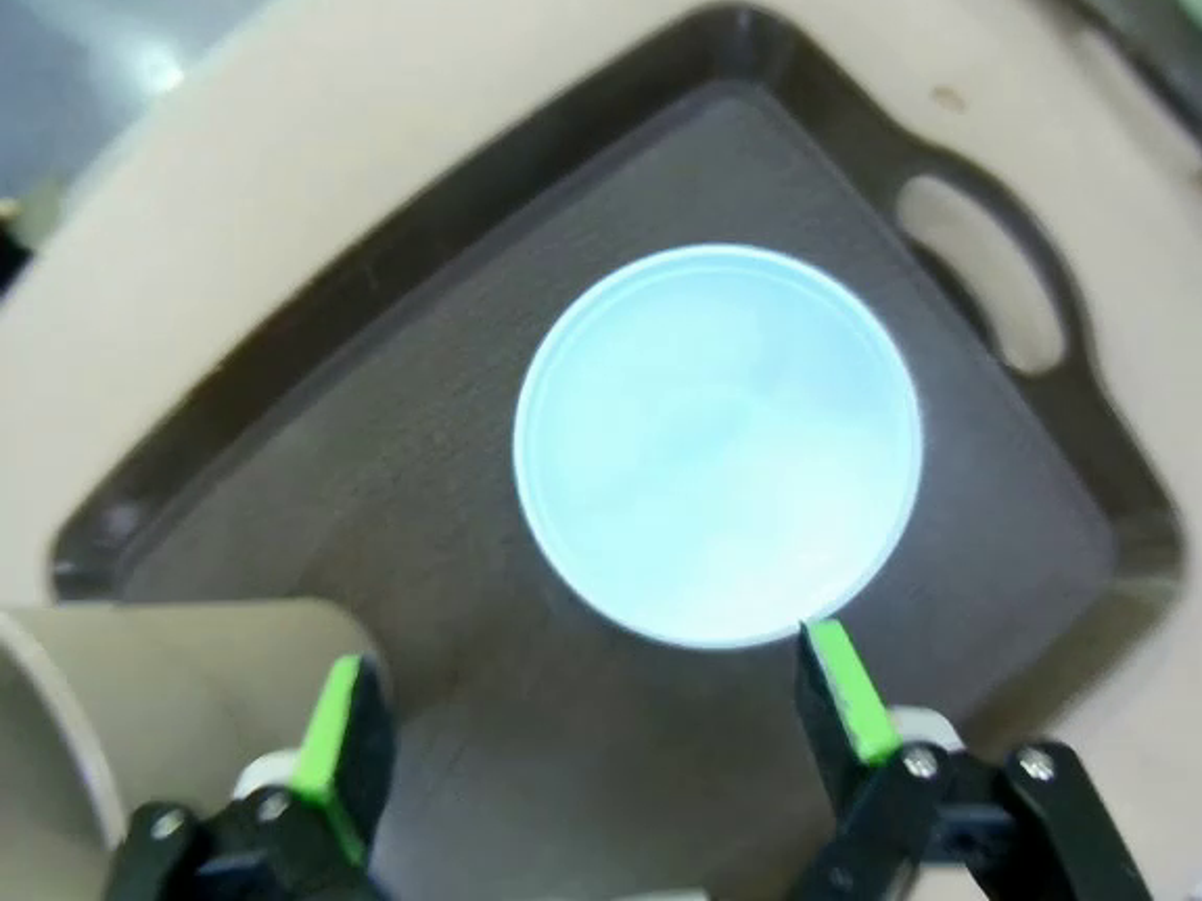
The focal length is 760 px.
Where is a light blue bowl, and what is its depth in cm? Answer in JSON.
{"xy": [718, 446], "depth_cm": 21.0}
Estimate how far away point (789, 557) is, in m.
0.20
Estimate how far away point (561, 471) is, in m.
0.21
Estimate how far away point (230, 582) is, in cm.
26.7
